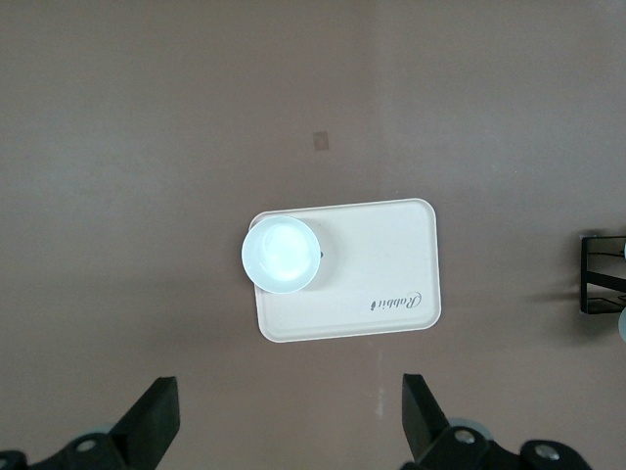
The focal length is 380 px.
Prompt: How far is the tray at (390, 255) located from the bowl at (282, 255) in centimetres? Round it. Leave out the unit.
Response: 18

Prompt: the bowl how wide
(Unit: centimetres) Round it. Leave out the unit.
Response: 12

